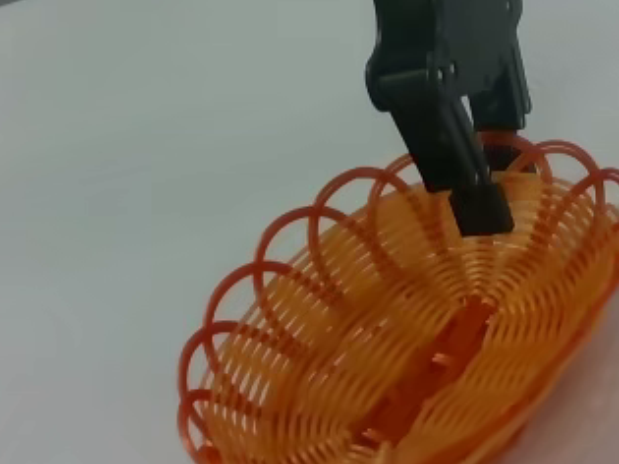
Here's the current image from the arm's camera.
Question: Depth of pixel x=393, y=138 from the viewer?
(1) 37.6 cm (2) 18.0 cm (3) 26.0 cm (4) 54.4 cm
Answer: (4) 54.4 cm

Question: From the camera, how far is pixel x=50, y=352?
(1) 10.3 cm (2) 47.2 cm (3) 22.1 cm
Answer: (2) 47.2 cm

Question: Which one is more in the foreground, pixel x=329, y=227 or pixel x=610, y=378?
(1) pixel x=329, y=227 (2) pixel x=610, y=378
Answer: (2) pixel x=610, y=378

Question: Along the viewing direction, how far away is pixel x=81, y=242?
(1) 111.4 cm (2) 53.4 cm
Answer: (2) 53.4 cm

